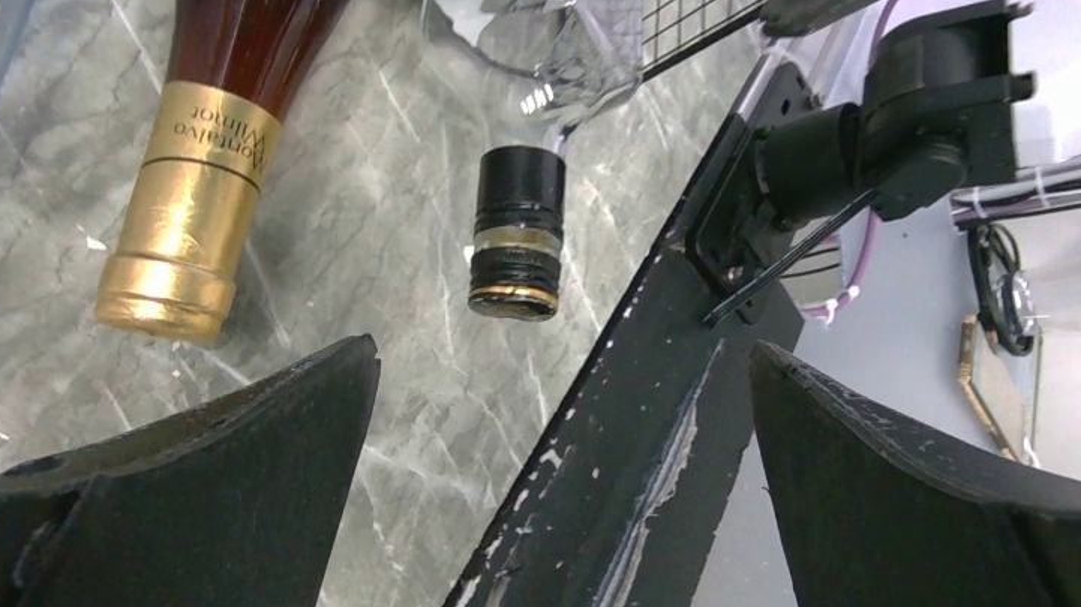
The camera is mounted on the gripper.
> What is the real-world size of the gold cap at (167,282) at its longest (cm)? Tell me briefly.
In real life, the gold cap at (167,282) is about 6.3 centimeters long.
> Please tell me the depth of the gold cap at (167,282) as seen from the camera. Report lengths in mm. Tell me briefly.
The distance between the lens and the gold cap at (167,282) is 153 millimeters.
